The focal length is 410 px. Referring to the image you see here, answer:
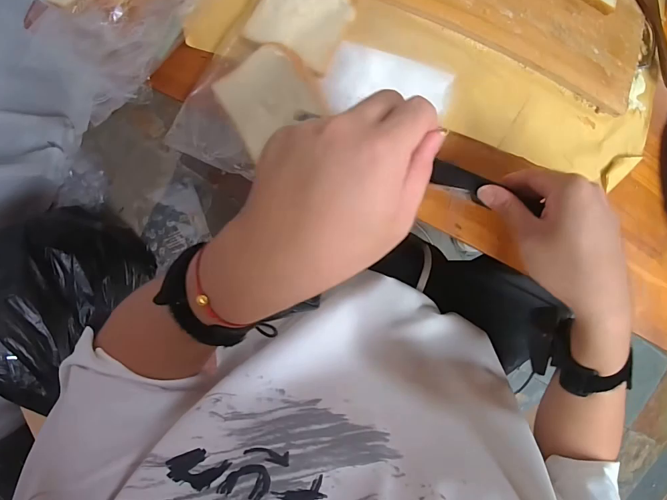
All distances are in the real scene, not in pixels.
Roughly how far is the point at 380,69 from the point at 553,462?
1.348 feet

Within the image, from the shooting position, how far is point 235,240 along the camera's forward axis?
23.5 cm

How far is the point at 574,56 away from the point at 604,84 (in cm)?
4.4

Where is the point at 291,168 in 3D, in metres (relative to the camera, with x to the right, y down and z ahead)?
(-0.023, -0.044, 0.222)

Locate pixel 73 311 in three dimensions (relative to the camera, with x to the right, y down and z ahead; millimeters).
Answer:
(-687, 172, 924)

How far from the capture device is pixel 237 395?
0.270 metres

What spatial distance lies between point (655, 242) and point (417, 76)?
33.0 centimetres

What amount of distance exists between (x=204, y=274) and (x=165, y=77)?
0.263 meters

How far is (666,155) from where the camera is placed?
1.151ft

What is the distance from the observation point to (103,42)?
357 mm

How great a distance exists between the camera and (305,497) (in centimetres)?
20.7

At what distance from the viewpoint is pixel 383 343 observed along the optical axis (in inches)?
16.46

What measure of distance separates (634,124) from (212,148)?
45.5cm

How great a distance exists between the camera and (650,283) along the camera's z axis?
1.212ft

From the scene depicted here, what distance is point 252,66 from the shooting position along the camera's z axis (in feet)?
1.159

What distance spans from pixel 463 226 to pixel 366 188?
21.0 centimetres

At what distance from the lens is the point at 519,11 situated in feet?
1.091

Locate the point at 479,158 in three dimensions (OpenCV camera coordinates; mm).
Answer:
(138, -86, 367)
